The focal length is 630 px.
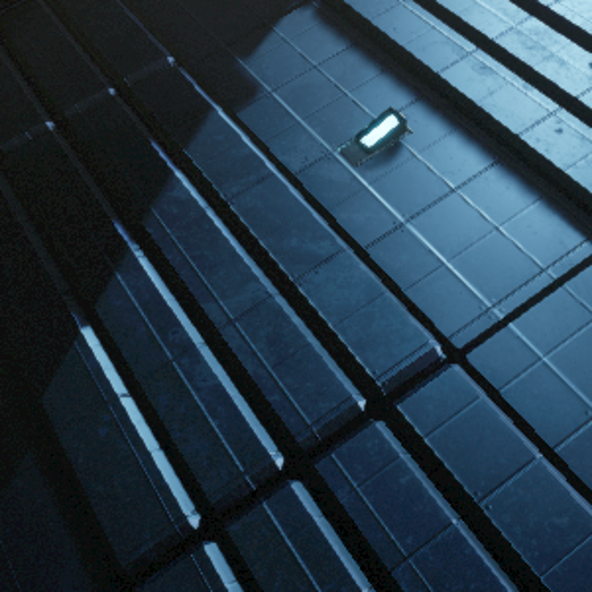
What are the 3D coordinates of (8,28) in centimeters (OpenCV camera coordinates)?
(-432, -403, 1053)

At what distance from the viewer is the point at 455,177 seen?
24.4 feet

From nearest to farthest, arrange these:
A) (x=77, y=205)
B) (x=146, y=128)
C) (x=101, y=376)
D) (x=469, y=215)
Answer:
(x=101, y=376) → (x=469, y=215) → (x=77, y=205) → (x=146, y=128)

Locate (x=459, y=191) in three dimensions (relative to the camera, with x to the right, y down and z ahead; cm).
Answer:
(194, -119, 733)

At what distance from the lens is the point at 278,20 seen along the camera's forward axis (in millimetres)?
9744

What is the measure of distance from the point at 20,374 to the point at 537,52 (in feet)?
24.0

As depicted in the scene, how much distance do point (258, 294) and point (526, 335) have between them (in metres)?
2.83

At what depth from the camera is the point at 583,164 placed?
6911 millimetres

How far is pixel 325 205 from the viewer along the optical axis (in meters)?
7.62

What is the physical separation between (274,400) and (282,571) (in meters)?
1.60

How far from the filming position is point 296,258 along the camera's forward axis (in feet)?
23.0

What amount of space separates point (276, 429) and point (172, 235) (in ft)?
8.95

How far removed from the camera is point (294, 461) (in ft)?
19.5

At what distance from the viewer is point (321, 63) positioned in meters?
9.03

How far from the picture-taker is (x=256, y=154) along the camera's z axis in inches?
315

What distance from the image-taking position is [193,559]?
544 cm

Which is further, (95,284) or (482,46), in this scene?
(482,46)

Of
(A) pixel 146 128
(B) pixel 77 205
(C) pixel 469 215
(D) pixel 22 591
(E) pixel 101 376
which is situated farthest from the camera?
(A) pixel 146 128

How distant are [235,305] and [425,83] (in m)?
4.04

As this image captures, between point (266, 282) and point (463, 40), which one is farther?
point (463, 40)

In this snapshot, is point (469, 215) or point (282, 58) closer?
point (469, 215)

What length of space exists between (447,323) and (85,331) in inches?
153

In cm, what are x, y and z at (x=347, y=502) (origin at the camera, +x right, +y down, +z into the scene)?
(47, 184, 542)
